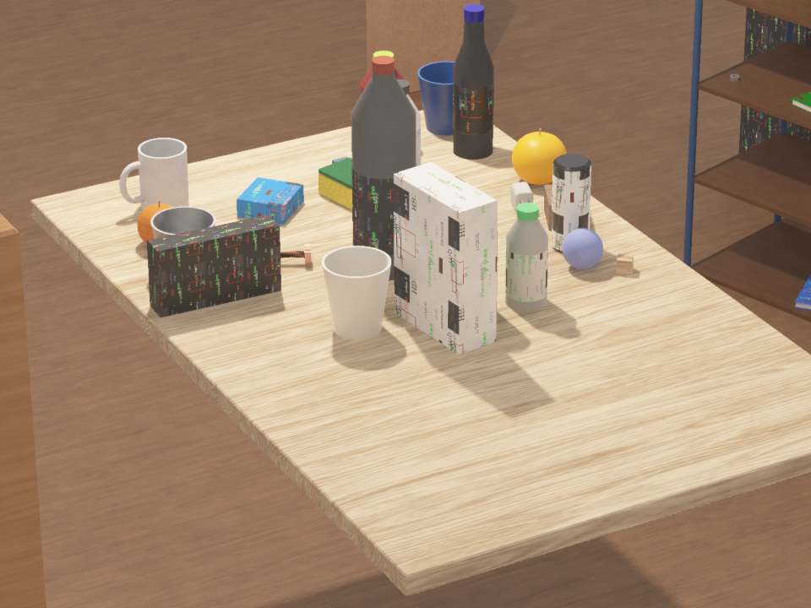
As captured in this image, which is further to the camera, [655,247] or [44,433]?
[44,433]

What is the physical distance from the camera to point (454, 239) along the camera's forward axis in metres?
3.872

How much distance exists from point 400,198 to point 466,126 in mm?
523

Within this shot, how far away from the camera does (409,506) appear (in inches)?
142.18

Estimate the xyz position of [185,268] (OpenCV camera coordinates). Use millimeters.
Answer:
(-295, -48, 4019)

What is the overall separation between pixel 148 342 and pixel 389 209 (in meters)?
1.517

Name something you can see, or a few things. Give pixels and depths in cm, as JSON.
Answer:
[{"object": "bottle", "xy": [473, 90], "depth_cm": 442.0}, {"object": "can", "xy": [569, 196], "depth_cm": 415.3}]

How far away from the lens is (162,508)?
5004mm

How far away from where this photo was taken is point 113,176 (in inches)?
241.71

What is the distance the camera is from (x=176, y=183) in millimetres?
4290

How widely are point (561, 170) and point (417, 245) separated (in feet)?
0.971

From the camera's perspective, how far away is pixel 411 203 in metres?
3.931

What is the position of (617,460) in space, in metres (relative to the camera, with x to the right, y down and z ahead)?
(0.262, 0.193, 3.704)

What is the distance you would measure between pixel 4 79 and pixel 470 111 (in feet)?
7.735

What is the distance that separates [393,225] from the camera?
4.091 metres

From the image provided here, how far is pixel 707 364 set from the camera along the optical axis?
3.918 metres

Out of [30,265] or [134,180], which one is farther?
[30,265]
